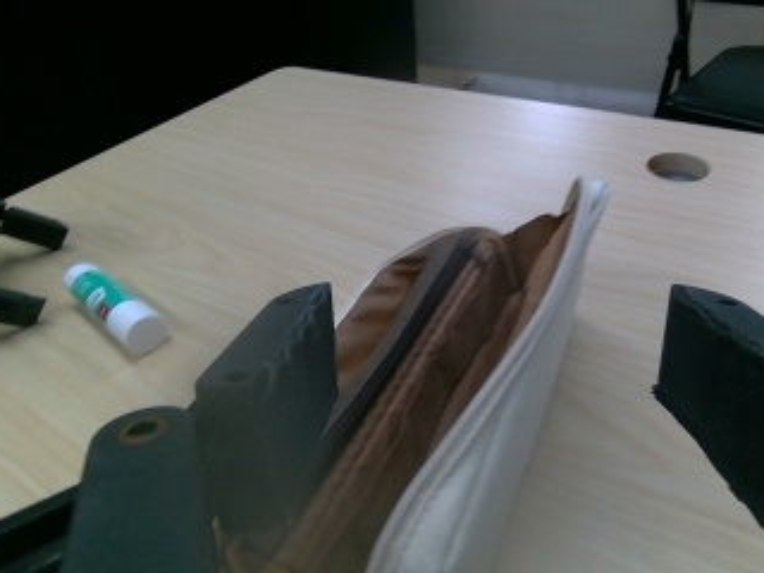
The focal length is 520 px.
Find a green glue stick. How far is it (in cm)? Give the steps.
Position in the image: (134, 325)
Endpoints: (100, 322), (130, 291)
Span in pixels = sqrt((130 - 100)^2 + (322 - 291)^2) = 43 px
True span: about 2.5 cm
Depth = focal length * true span / span in pixels = 520 * 2.5 / 43 = 30.2 cm
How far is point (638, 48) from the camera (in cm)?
204.7
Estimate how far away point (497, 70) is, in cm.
241.9
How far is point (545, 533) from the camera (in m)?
0.226
